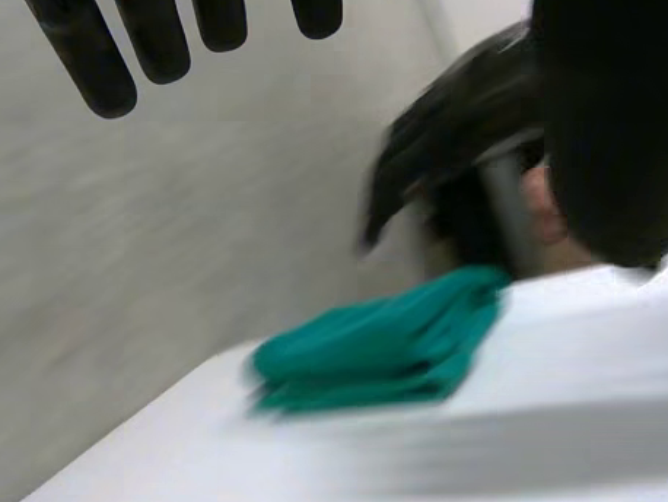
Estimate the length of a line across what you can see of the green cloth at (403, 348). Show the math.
Physical size ≈ 24.2 cm
Edge pixels: (259, 394), (494, 320)
Size in pixels = sqrt((494 - 259)^2 + (394 - 320)^2) = 246 px
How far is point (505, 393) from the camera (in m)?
0.42
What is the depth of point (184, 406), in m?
0.67
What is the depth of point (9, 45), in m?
0.73
